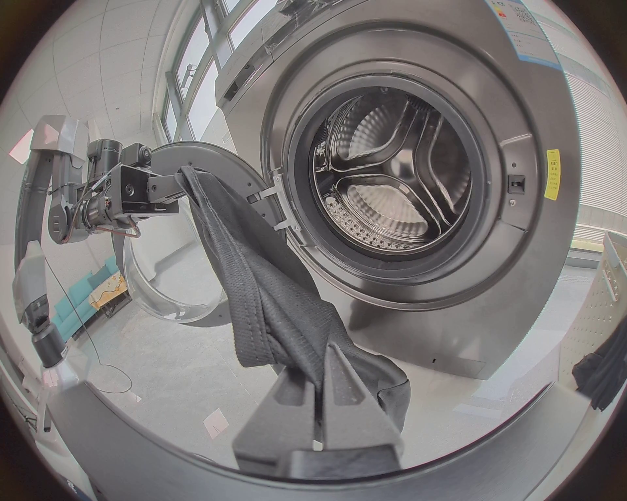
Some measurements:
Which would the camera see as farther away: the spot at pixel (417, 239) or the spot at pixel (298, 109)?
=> The spot at pixel (417, 239), I'd say.
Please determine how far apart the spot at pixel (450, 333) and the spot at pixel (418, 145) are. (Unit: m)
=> Straight line: 0.439 m.
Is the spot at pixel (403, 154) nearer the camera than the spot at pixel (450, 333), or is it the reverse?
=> Should be the spot at pixel (450, 333).
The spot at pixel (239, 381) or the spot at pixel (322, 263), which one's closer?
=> It looks like the spot at pixel (322, 263) is nearer.
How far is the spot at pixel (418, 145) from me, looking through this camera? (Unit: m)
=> Close to 0.350 m.
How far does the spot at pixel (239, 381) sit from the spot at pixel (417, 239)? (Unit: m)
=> About 0.767 m.
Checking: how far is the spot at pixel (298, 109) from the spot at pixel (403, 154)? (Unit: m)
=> Just about 0.310 m.
